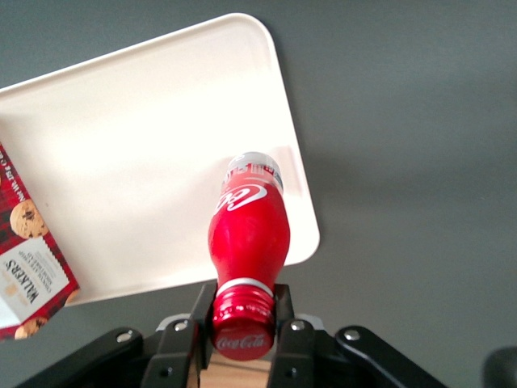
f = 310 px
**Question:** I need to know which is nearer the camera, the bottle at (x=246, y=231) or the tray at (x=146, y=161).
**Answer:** That would be the bottle.

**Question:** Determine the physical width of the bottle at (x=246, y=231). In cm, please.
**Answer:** Approximately 3.9 centimetres.

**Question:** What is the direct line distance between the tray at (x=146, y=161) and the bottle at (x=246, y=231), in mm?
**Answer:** Estimated: 230 millimetres.

